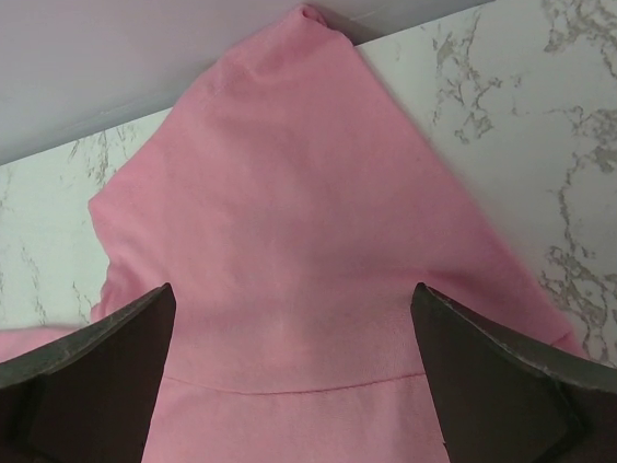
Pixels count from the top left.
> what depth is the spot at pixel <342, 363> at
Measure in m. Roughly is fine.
~0.17 meters
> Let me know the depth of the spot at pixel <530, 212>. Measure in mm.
~139 millimeters
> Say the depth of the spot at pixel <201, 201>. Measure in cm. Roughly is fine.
~22 centimeters
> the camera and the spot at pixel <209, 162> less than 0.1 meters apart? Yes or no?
No
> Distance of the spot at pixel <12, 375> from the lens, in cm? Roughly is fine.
~7 centimeters
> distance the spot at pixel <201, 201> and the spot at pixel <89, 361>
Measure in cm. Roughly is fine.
~14 centimeters
